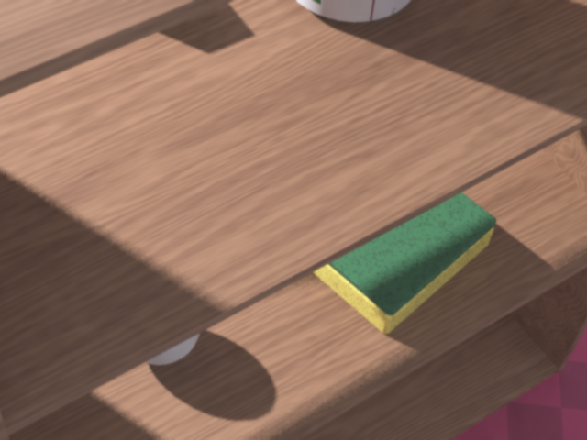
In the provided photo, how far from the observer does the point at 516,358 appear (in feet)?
2.88

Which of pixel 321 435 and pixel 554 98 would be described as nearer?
pixel 554 98

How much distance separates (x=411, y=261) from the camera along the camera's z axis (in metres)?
0.67

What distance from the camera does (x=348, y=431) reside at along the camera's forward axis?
83.1 centimetres

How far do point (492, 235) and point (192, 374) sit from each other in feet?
0.72

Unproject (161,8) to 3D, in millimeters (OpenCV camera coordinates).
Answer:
(-37, -59, 309)

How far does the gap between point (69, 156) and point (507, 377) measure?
1.561ft

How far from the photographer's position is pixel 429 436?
832mm

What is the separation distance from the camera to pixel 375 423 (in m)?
0.84

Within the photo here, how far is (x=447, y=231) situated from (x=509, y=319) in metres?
0.24

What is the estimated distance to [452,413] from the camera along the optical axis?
84.5 cm

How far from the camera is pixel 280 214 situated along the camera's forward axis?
1.622 feet

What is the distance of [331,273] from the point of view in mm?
675

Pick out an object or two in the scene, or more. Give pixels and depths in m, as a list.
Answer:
- sponge (410, 261): 0.671 m

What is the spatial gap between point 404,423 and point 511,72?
1.193 feet

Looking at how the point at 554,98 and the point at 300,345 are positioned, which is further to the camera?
the point at 300,345

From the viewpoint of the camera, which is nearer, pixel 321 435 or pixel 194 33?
pixel 194 33

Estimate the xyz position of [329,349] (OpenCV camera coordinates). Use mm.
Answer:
(22, 78, 663)
